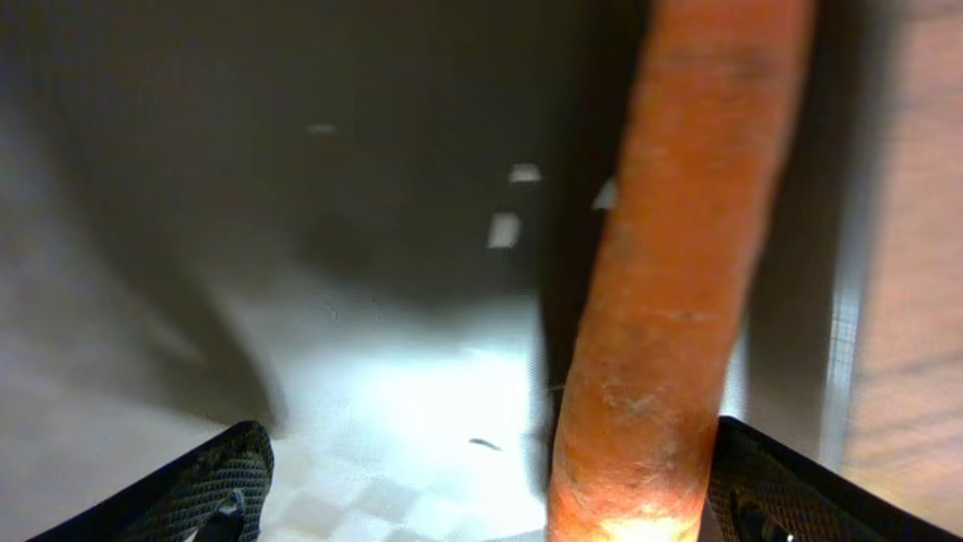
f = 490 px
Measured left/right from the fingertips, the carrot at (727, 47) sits 3 cm right.
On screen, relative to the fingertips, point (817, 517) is lower.
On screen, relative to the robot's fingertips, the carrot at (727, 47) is higher.
